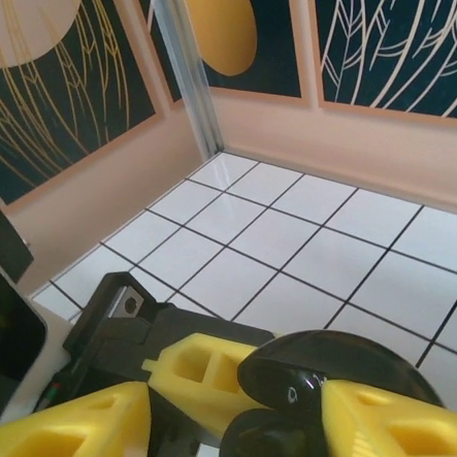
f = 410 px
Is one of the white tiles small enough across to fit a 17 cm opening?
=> yes
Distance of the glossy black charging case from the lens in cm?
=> ~8.8 cm
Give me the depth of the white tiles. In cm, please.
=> ~53.4 cm
